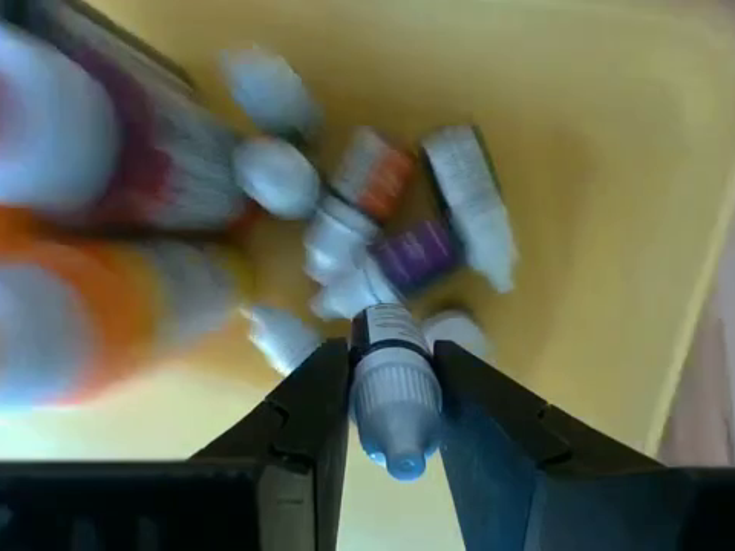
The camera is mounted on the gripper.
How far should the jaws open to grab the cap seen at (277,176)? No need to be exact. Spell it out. two centimetres
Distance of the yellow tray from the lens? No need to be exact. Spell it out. fifteen centimetres
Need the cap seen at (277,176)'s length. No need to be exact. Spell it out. three centimetres
